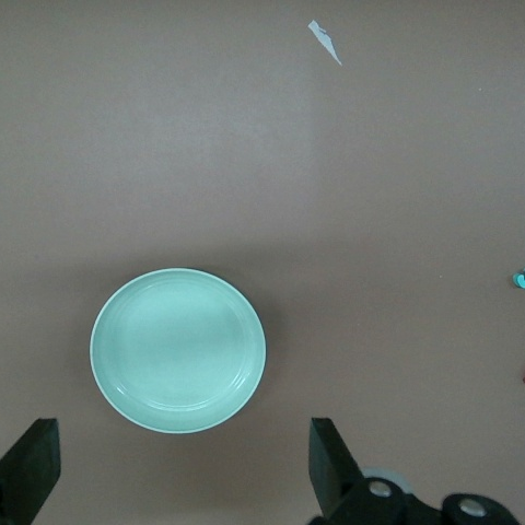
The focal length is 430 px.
<question>how far is the empty green plate seen at (178, 349) in front of gripper along the direction its pointing
Report lengths in centimeters. Round it. Just the number. If something is missing from the image, reply "missing".</question>
<answer>33</answer>
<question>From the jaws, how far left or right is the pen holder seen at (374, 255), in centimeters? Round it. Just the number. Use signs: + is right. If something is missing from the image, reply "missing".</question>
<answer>missing</answer>
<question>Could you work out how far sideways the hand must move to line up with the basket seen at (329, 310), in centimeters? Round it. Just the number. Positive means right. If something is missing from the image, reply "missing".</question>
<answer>missing</answer>
